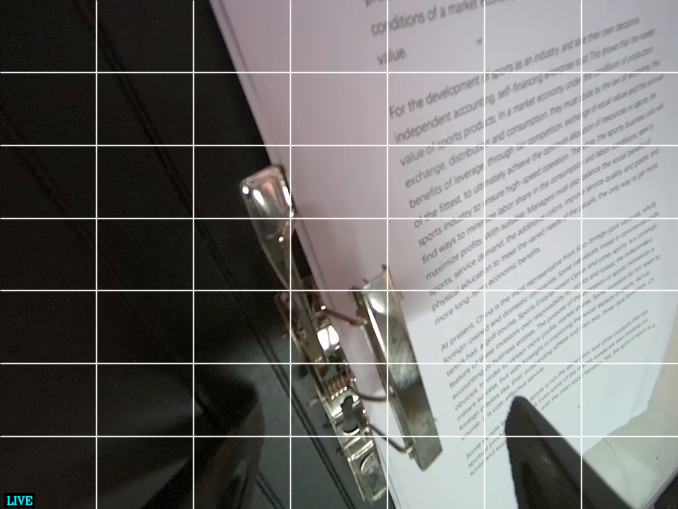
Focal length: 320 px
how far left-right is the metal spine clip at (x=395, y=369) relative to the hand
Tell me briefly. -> Maybe 0.6 centimeters right.
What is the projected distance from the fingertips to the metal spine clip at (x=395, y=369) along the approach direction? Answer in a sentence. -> The metal spine clip at (x=395, y=369) is 0.6 centimeters ahead.
